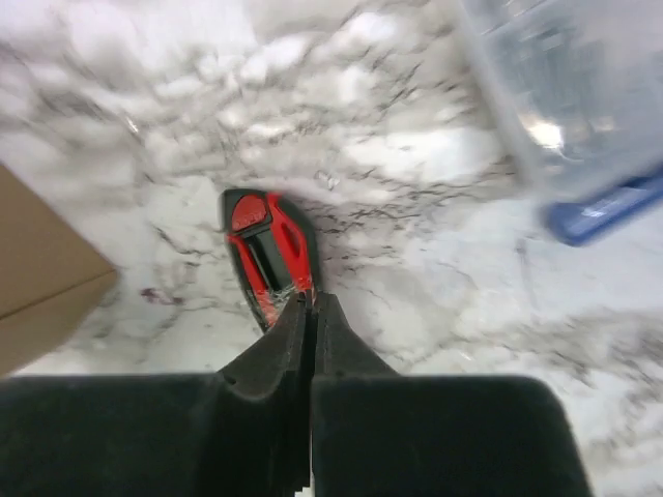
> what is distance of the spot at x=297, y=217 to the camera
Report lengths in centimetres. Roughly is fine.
19 cm.
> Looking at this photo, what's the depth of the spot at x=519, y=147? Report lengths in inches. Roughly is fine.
6 in.
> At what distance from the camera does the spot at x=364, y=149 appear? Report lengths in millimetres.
193 mm.
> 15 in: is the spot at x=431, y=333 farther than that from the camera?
No.
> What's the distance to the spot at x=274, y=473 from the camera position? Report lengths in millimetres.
63 mm.
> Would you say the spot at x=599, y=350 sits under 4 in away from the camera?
No.
